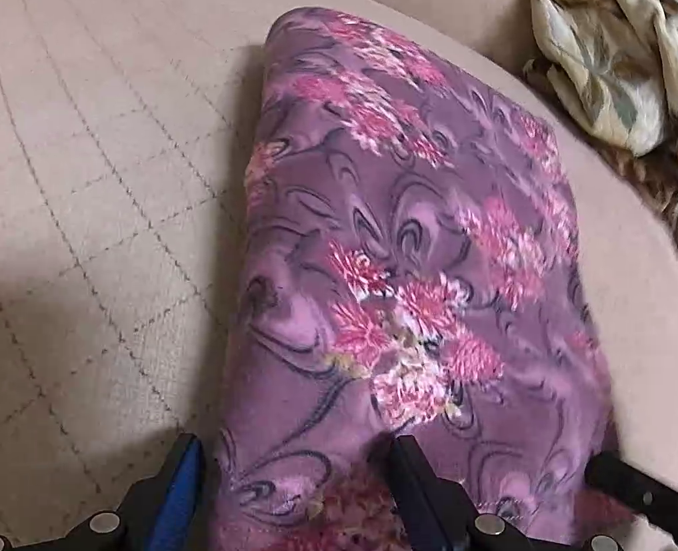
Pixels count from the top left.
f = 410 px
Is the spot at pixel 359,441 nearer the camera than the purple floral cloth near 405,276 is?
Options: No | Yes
Yes

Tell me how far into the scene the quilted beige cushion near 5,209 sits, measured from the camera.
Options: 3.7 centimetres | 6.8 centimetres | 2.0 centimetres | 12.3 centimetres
12.3 centimetres

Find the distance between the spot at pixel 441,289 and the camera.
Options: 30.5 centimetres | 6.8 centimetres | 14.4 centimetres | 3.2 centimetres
14.4 centimetres

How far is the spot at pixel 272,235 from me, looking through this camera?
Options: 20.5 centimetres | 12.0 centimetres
12.0 centimetres

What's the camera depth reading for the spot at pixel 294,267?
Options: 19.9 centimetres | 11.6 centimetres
11.6 centimetres

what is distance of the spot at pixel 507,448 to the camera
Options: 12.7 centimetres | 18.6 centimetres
12.7 centimetres

